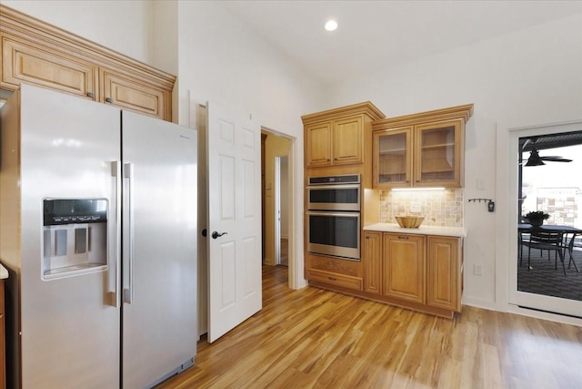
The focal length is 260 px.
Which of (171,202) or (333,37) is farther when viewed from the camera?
(333,37)

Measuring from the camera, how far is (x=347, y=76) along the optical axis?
3.97 metres

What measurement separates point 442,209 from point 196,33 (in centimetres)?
332

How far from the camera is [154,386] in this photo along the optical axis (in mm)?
1746

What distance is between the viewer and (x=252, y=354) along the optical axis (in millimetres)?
2100

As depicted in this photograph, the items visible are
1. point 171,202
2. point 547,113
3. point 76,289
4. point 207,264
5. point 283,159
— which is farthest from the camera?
point 283,159

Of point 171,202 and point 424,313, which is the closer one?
point 171,202

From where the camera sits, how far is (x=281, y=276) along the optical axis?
13.7 ft

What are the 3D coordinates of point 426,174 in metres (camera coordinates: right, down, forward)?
(1.62, -0.24, 3.13)

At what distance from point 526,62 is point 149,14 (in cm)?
386

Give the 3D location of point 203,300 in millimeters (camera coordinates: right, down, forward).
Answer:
(-797, 958, 2383)

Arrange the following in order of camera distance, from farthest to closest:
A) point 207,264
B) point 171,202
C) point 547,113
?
point 547,113 > point 207,264 > point 171,202

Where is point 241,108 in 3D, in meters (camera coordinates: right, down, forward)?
(-0.51, -0.88, 2.70)

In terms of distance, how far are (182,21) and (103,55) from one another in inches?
29.3

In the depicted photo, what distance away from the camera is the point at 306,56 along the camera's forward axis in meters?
3.45

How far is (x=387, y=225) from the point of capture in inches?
136

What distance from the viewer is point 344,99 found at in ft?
13.5

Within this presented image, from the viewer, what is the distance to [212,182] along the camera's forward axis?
89.6 inches

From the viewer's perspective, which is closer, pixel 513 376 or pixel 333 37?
pixel 513 376

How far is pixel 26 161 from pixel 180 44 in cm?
150

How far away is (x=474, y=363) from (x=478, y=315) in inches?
41.0

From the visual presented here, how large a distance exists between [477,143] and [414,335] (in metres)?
2.26

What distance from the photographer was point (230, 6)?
102 inches
